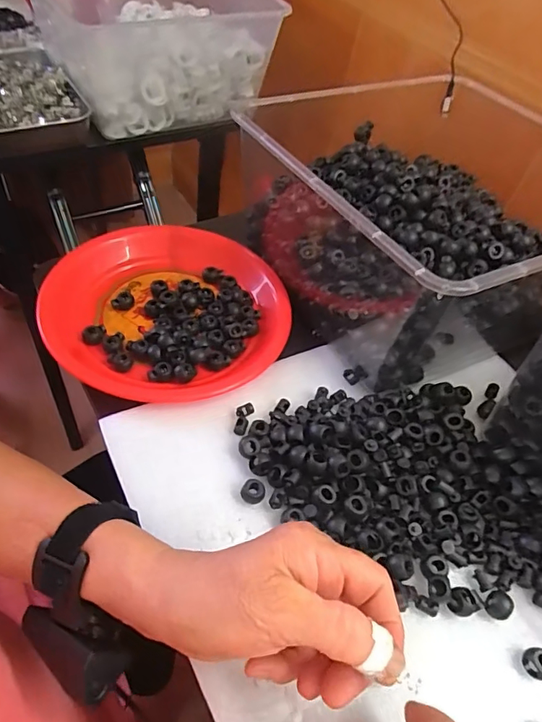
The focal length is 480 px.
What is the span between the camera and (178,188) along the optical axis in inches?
78.06

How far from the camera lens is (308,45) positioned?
1101mm

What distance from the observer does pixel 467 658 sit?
30.5cm

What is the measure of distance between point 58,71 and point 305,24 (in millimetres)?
577

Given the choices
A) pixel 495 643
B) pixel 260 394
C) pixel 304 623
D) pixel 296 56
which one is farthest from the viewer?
pixel 296 56

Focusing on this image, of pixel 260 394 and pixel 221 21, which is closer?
pixel 260 394

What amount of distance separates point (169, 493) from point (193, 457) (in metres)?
0.04

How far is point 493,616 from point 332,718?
0.419ft

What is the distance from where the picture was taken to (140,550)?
250 mm

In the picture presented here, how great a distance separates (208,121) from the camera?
0.75 metres

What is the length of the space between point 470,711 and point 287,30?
3.946ft

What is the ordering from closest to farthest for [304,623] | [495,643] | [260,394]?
[304,623]
[495,643]
[260,394]

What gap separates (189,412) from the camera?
398 millimetres

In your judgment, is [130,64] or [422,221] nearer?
[422,221]

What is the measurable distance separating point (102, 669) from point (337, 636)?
0.14 meters

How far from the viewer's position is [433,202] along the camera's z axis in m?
0.47

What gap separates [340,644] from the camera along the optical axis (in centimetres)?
20.5

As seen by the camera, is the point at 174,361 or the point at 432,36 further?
the point at 432,36

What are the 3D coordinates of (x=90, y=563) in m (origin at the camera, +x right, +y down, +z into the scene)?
(-0.099, 0.111, 0.244)

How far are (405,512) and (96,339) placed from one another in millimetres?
300

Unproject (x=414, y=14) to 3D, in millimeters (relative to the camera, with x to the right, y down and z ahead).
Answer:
(258, -639, 972)

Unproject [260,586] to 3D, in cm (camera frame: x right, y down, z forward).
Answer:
(-0.6, 10.5, 21.5)

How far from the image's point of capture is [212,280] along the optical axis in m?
0.51
